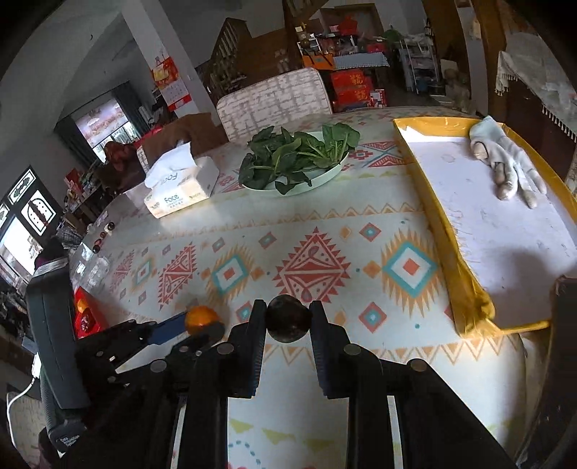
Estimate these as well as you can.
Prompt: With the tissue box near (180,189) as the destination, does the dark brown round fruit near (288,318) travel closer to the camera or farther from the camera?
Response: farther

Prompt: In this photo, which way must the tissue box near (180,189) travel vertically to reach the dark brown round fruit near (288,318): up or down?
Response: down

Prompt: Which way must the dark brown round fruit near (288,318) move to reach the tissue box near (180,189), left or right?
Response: left

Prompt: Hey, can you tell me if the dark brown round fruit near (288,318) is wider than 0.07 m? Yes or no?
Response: no

